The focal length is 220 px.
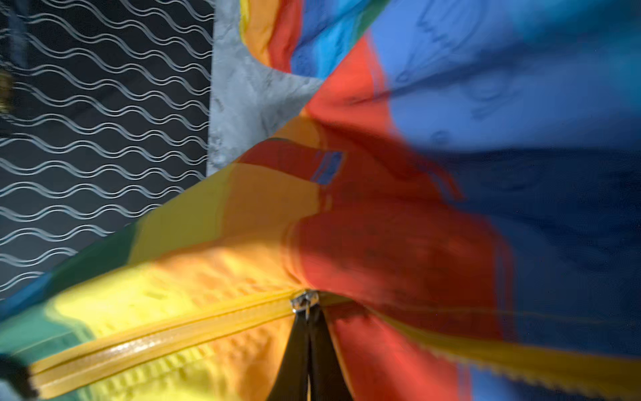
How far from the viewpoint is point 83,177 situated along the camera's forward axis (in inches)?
18.03

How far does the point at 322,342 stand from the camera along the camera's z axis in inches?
2.86

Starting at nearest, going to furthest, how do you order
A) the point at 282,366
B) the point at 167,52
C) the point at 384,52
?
the point at 282,366 < the point at 384,52 < the point at 167,52

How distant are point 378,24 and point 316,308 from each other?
122 mm

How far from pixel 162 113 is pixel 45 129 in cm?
19.3

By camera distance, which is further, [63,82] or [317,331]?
[63,82]

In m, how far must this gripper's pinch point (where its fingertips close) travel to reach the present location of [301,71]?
0.215

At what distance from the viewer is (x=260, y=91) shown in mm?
310

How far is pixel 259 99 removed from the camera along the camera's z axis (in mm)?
312

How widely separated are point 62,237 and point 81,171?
0.129 meters

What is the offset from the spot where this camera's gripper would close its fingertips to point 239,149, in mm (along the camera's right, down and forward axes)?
(-115, -120, 279)

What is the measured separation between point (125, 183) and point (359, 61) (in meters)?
0.582

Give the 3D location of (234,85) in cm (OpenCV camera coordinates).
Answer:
(-13.0, -18.0, 39.4)

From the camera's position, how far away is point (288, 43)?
242 mm

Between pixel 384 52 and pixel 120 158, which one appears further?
pixel 120 158

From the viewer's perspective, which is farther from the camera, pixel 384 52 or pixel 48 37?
pixel 48 37

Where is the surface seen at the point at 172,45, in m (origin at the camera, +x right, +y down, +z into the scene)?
(-0.315, -0.321, 0.517)

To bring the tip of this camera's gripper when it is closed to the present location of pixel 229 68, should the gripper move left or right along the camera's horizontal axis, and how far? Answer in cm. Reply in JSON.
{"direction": "left", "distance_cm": 14.7}

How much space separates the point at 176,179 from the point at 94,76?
0.782 ft

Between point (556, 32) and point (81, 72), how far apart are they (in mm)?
659

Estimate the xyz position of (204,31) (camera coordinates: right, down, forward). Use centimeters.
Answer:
(-25.6, -37.7, 55.2)

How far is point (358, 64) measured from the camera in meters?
0.119

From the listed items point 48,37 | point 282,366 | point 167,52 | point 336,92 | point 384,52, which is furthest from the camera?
point 167,52

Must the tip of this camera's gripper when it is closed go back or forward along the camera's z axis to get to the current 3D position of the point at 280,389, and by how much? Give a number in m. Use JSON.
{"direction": "back", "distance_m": 0.036}

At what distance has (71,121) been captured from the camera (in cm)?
43.6

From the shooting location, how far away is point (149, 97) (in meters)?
0.506

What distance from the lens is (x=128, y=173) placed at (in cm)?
50.1
